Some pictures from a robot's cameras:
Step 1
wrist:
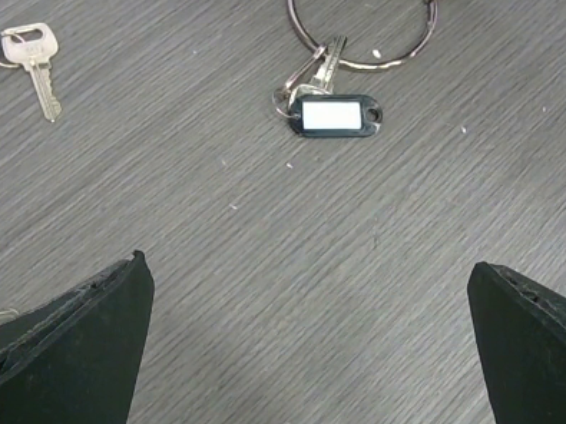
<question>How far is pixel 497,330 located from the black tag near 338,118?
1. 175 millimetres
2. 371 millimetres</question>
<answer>1</answer>
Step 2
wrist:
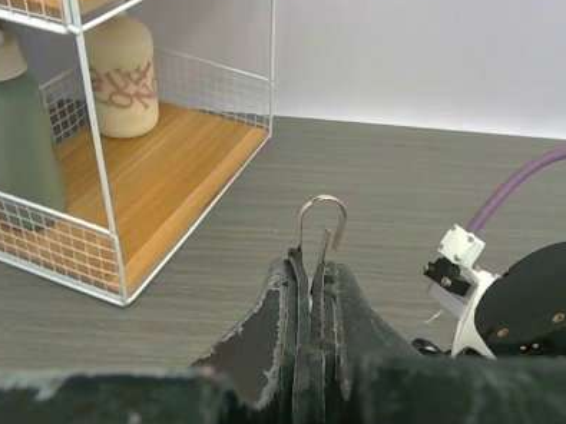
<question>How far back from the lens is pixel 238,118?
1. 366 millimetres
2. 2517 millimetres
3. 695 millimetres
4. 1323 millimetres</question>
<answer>3</answer>
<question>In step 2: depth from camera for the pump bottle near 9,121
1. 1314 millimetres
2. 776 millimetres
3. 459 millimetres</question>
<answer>3</answer>
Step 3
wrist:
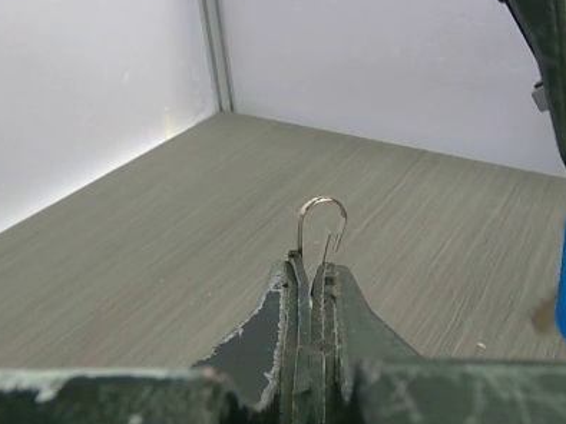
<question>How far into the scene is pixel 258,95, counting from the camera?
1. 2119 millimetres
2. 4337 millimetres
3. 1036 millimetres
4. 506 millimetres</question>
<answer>3</answer>
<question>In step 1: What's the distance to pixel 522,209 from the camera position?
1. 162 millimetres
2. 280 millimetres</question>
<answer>2</answer>
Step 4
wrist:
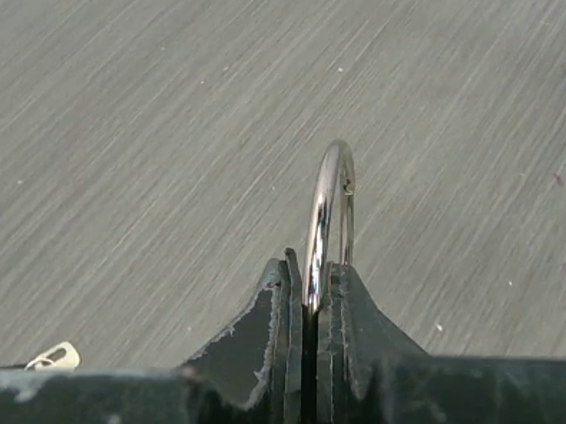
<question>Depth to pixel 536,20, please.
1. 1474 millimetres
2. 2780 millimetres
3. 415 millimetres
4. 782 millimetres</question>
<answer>3</answer>
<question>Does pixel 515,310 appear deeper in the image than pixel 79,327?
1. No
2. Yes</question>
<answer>1</answer>
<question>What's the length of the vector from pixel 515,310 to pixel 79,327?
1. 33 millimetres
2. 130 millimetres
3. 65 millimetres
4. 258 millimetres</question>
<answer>4</answer>
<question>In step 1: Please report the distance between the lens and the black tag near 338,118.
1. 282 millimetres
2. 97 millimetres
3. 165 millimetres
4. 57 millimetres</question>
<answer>1</answer>
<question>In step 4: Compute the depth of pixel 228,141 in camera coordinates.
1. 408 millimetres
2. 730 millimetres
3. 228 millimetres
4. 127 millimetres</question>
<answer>1</answer>
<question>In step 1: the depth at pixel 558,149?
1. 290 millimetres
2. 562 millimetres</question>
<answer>1</answer>
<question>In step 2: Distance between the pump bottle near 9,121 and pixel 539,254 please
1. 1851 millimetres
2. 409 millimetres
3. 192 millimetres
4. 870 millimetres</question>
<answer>2</answer>
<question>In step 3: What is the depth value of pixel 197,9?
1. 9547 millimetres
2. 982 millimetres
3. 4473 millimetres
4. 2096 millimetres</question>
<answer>2</answer>
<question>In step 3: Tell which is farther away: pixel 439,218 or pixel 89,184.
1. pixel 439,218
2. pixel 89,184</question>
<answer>2</answer>
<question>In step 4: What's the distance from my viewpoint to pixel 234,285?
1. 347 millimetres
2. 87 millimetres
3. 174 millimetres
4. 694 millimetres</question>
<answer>1</answer>
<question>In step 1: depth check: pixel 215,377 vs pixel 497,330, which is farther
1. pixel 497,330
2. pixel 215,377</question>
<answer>2</answer>
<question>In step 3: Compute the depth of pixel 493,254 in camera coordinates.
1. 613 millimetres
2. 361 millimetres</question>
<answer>1</answer>
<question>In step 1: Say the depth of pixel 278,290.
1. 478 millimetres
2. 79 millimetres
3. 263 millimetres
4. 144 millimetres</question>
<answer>3</answer>
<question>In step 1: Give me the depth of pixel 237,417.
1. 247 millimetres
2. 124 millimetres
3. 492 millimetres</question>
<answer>1</answer>
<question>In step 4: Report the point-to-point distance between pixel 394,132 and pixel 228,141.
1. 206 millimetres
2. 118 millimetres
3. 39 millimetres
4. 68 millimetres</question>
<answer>2</answer>
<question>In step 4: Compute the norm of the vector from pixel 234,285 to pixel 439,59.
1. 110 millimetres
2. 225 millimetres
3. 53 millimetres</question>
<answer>2</answer>
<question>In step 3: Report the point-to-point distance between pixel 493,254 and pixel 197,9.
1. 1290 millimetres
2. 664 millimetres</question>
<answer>2</answer>
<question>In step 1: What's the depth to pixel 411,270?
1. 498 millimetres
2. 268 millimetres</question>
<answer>2</answer>
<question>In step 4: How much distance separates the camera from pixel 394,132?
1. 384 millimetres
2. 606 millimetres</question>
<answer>1</answer>
